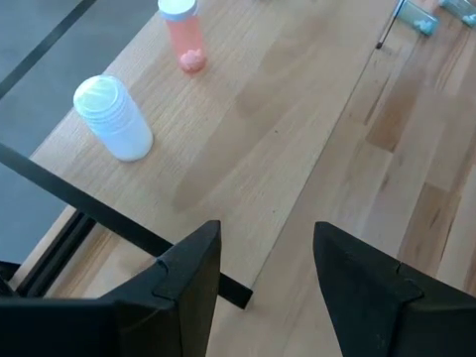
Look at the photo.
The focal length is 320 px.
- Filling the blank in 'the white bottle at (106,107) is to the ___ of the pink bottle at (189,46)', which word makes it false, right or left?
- right
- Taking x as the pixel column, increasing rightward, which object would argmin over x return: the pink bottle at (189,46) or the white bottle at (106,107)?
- the white bottle
